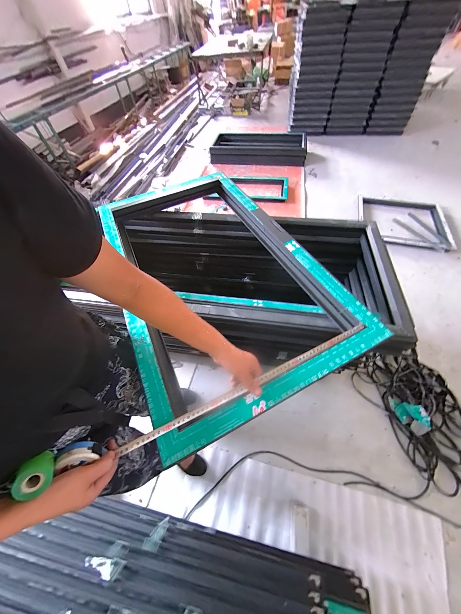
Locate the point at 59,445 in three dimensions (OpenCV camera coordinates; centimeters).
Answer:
(-27.6, 22.4, 33.0)

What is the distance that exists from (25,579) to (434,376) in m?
1.792

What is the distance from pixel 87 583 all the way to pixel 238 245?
1146 mm

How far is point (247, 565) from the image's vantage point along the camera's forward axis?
2.109 ft

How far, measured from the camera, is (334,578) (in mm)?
698

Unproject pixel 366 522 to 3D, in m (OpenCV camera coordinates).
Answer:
(0.599, 0.949, 0.901)

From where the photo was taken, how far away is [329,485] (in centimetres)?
98.7

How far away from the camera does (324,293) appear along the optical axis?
606 mm

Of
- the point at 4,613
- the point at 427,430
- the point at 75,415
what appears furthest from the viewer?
the point at 427,430

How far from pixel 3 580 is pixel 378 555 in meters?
1.230

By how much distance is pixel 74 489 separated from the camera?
0.999 feet

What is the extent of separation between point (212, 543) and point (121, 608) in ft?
1.208

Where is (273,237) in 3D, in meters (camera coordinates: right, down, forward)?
(0.155, -0.251, 0.733)

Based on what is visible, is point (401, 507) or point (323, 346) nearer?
point (323, 346)

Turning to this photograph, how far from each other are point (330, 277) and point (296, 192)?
2.314 metres

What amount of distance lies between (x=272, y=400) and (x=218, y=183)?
94.6 cm

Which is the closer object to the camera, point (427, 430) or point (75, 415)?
point (75, 415)

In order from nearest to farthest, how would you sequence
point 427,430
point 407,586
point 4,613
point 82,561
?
point 4,613 → point 82,561 → point 407,586 → point 427,430

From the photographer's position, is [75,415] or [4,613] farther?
[4,613]

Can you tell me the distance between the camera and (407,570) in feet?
2.759

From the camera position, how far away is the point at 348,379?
4.149 feet

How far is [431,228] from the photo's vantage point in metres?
1.848

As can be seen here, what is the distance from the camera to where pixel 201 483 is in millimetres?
1031
